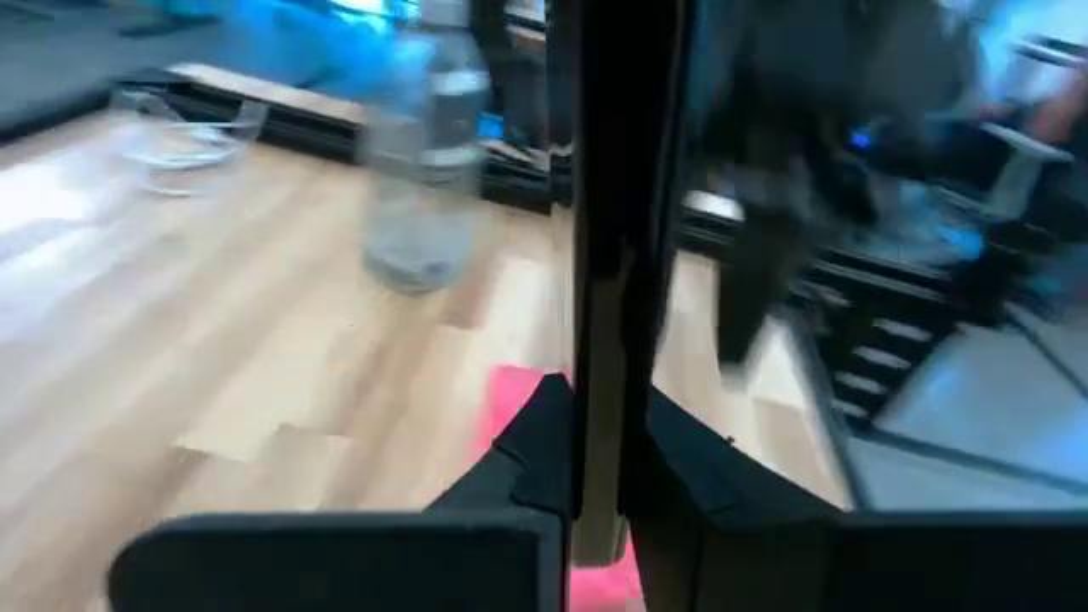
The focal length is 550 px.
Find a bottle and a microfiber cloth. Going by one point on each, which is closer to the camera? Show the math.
Bottle: pixel (425, 152), depth ~ 38.7 cm
Microfiber cloth: pixel (606, 587), depth ~ 26.0 cm
Depths: 26.0 < 38.7
Answer: microfiber cloth
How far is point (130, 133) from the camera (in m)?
0.546
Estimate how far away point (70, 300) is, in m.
0.358
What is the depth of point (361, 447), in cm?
31.7
